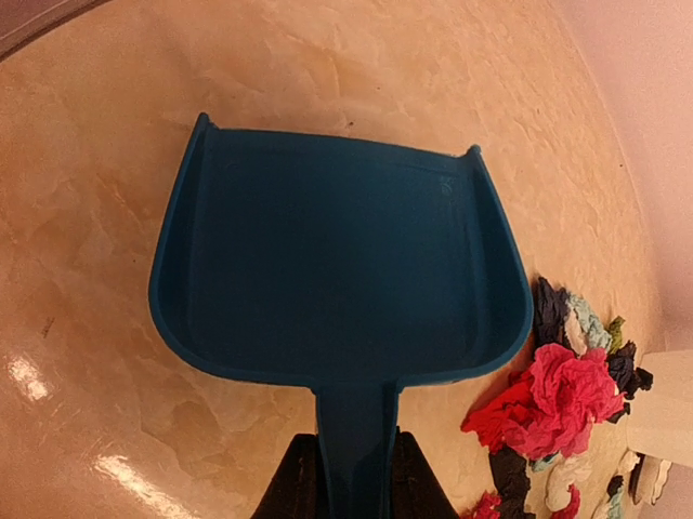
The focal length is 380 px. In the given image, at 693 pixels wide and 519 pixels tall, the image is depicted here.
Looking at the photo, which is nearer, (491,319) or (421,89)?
(491,319)

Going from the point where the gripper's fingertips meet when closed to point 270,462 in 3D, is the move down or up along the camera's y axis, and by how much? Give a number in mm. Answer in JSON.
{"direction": "down", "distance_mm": 43}

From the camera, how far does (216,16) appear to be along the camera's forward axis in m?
0.155

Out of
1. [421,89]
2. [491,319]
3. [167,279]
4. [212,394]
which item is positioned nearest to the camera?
[167,279]

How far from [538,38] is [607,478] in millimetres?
570

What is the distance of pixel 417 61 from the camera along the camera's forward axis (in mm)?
221

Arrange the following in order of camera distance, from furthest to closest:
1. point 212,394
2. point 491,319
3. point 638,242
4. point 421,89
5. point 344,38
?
point 638,242 → point 421,89 → point 344,38 → point 212,394 → point 491,319

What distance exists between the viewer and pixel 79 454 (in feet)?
0.375

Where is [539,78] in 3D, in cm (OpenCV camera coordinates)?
(18.6, -17.5, 30.8)

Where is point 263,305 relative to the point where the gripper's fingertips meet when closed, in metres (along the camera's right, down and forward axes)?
(-0.027, -0.037, 0.021)

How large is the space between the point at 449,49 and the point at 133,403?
0.936 ft

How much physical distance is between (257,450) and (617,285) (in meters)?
0.431

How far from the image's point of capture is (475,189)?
0.154 meters

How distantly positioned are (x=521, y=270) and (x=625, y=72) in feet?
1.609

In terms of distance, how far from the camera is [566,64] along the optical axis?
35.4 cm

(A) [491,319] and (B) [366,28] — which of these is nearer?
(A) [491,319]

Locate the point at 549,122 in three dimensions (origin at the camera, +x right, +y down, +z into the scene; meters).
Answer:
(0.189, -0.128, 0.308)

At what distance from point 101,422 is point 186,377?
1.66 inches

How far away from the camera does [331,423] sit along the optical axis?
0.084 metres

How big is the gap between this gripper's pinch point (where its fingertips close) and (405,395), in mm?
112

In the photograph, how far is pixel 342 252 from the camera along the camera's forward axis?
12.9 centimetres

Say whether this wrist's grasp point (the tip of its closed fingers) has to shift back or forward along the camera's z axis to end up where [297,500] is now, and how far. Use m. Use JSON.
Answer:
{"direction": "back", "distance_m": 0.029}

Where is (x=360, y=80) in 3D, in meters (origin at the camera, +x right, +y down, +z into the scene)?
(0.007, -0.100, 0.197)

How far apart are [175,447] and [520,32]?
0.418 m

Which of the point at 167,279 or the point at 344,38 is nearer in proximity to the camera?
the point at 167,279

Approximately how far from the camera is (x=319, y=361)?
0.364 ft

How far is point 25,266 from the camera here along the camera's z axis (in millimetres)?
111
